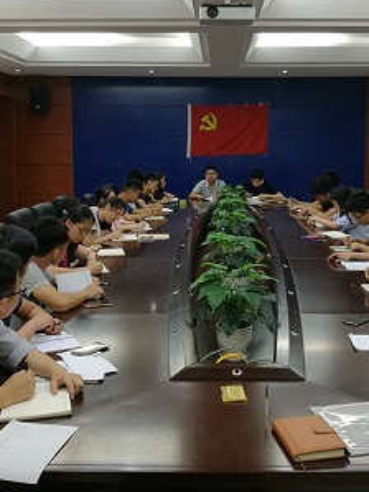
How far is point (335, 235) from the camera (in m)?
5.787
